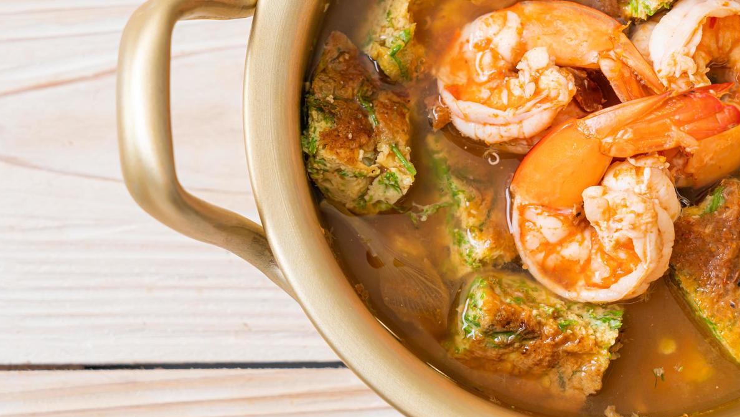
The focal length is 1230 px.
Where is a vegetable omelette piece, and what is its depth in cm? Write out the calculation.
Location: (356, 133)
Opposite edges: (332, 33), (376, 211)
Span in the image = sqrt((376 - 332)**2 + (211 - 33)**2) = 183 px
Physical span ~ 4.7 cm
Depth = focal length * physical span / span in the image = 1230 * 4.7 / 183 = 31.6 cm
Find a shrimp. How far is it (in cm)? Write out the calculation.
Location: (607, 197)
Opposite edges: (538, 280), (706, 86)
Span in the image = sqrt((706 - 538)**2 + (280 - 86)**2) = 257 px
Physical span ~ 6.5 cm
Depth = focal length * physical span / span in the image = 1230 * 6.5 / 257 = 31.1 cm
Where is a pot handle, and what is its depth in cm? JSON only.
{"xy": [155, 121], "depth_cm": 26.8}
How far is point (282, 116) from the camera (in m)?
0.295
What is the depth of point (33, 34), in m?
0.375
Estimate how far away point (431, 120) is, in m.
0.326
